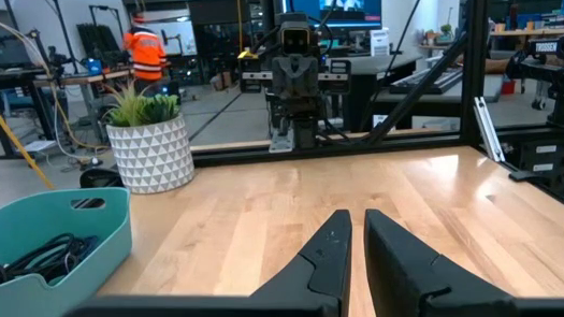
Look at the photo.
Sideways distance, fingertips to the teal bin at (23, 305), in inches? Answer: Left by 10.1 inches
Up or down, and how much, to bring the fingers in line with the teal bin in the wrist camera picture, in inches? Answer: Down by 5.7 inches
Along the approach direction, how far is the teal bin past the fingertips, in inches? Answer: 5.1 inches
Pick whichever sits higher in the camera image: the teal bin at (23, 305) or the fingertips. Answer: The fingertips
